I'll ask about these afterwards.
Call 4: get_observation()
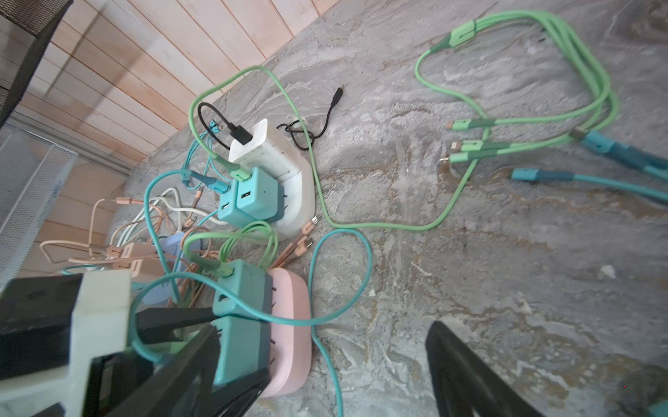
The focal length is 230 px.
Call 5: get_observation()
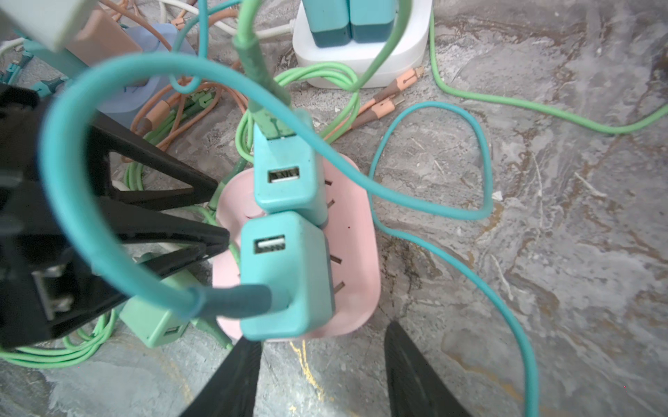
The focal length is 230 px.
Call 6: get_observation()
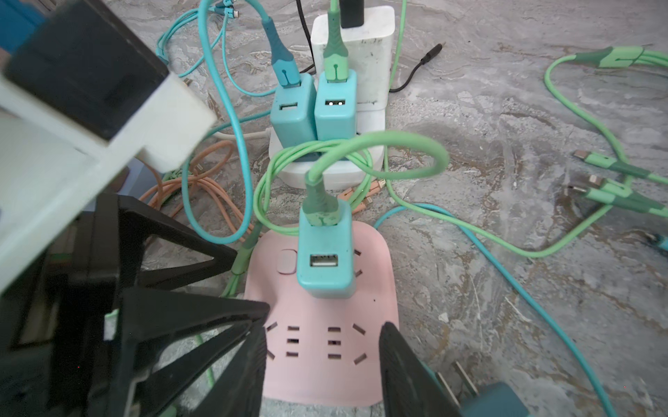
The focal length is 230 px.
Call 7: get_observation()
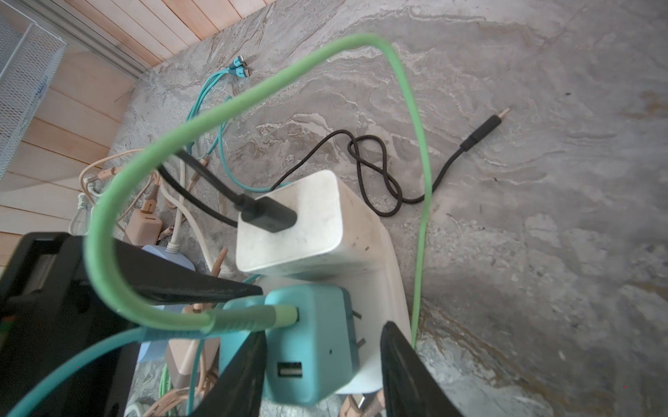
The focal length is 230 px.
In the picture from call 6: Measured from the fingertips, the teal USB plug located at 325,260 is 29 mm away.
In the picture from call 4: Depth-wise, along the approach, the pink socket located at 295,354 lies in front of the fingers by 55 mm.
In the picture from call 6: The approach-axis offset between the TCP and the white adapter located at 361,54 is 117 mm.
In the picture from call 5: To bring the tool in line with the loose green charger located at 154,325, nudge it left.
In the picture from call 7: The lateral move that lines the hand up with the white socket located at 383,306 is 35 mm to the right.
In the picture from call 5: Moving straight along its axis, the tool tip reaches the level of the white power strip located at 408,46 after 115 mm.
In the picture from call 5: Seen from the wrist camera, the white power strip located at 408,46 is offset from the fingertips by 61 mm to the right.
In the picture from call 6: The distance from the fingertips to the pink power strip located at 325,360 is 48 mm.
